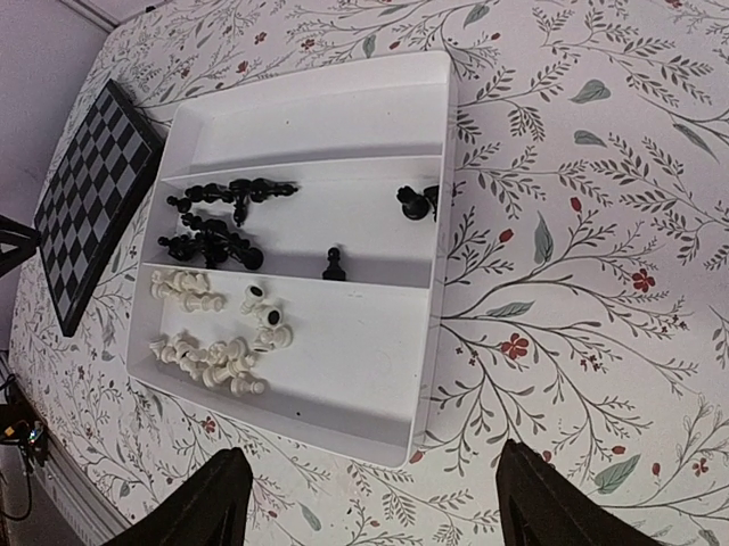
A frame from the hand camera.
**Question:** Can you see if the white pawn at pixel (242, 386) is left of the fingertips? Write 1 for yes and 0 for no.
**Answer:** 1

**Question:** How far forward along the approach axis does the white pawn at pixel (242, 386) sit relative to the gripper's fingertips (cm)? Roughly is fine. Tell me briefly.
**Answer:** Estimated 15 cm.

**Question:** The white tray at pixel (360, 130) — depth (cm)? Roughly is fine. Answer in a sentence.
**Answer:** I'd estimate 28 cm.

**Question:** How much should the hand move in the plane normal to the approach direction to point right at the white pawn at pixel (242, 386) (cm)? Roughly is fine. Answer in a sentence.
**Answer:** You'd move 9 cm left and 11 cm down.

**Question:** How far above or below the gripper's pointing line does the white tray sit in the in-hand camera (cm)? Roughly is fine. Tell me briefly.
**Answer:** Roughly 6 cm up.

